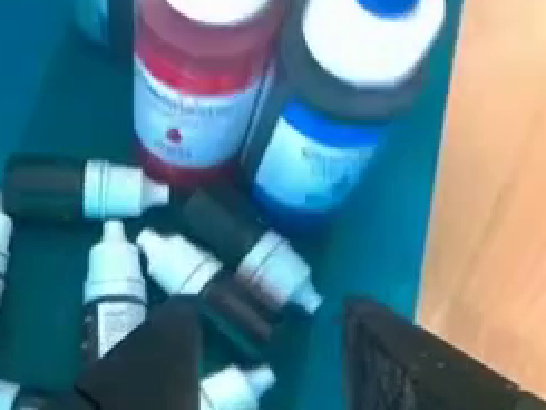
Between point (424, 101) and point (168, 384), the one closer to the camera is point (168, 384).
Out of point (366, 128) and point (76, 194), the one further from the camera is point (76, 194).
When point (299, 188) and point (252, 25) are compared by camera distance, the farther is point (299, 188).
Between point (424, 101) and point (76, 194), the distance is 10.3 cm.
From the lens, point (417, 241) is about 17.0 cm away.
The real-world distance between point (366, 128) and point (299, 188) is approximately 3.5 cm.
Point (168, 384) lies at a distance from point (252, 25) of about 10.4 cm.
